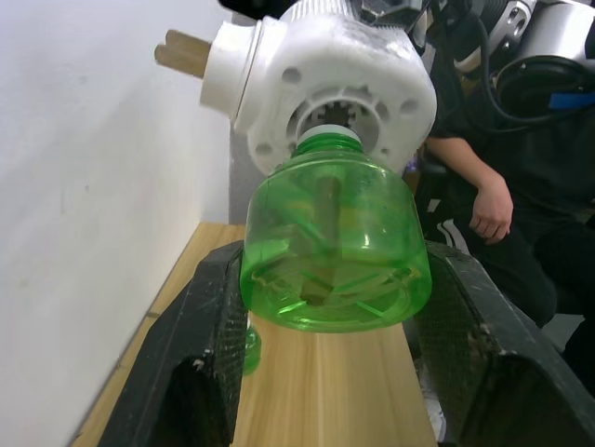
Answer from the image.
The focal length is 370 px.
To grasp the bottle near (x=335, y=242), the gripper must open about 0.039 m.
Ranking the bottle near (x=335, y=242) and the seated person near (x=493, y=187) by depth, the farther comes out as the seated person.
